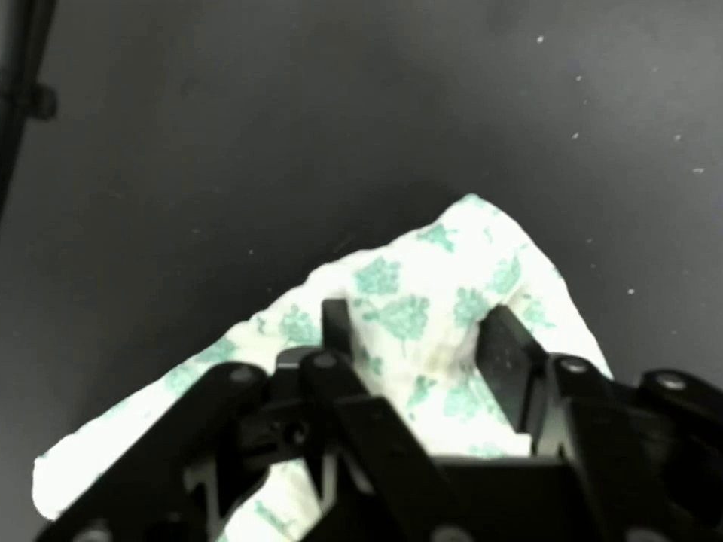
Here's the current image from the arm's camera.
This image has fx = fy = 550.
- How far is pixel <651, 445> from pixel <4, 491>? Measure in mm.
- Roughly 218 mm.
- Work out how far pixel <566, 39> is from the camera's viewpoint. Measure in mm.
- I'd estimate 159 mm.
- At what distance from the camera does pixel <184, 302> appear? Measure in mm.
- That's 180 mm.
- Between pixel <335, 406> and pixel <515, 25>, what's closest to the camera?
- pixel <335, 406>
